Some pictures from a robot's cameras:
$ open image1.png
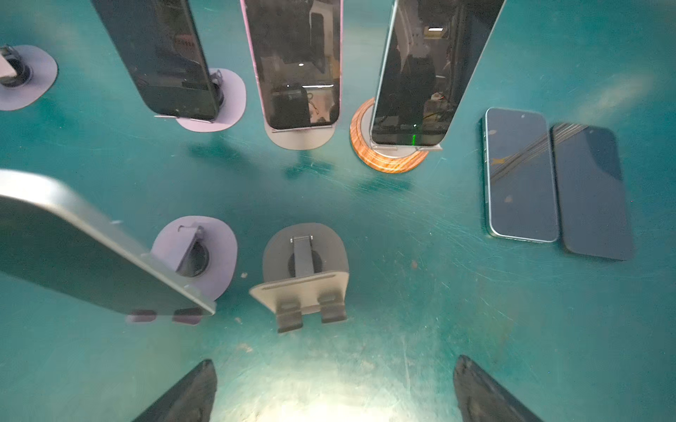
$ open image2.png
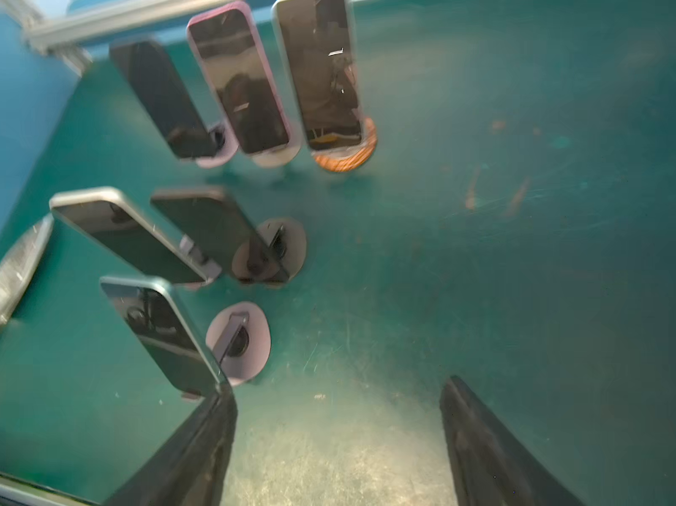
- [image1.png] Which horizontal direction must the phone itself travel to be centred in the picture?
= left
